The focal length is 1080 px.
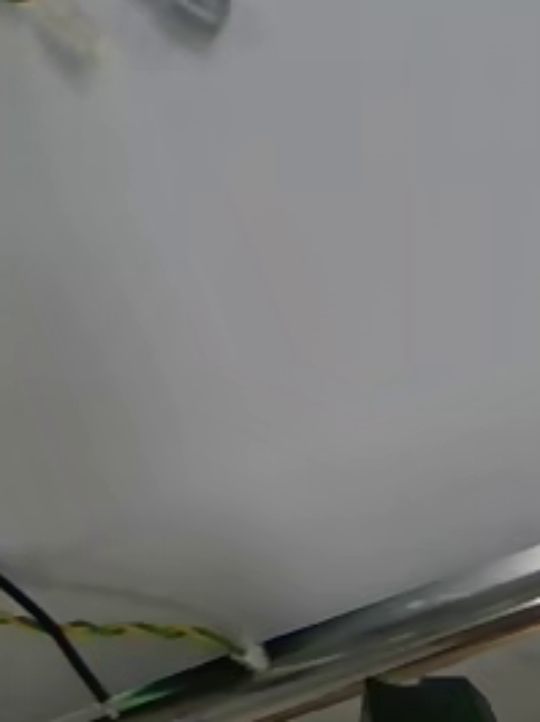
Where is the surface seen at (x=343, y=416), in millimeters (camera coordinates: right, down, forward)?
(12, 9, 183)

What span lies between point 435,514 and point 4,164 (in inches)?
3.74

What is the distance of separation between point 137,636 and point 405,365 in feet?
0.224

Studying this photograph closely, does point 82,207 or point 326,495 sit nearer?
point 82,207

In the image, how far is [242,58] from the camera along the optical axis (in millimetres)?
153

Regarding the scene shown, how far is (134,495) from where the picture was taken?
18.4 cm

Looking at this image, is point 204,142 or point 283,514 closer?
point 204,142

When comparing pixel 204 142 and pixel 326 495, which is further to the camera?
pixel 326 495

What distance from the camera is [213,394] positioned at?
0.178m

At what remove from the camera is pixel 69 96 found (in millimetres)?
152

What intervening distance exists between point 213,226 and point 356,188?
2.3 cm

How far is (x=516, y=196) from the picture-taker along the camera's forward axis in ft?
0.557

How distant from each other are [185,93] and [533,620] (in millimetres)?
110

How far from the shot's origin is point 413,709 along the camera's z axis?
0.105 meters

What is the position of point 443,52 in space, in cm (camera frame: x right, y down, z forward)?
(2.6, -4.5, 15.8)

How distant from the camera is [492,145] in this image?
165 mm

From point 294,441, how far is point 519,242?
0.048 m

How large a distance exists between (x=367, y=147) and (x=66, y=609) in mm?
96

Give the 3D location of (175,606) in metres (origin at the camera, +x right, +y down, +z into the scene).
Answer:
(-0.017, 0.042, 0.196)

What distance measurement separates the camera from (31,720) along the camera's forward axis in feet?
0.664

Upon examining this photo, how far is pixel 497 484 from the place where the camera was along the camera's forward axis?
19.3 centimetres
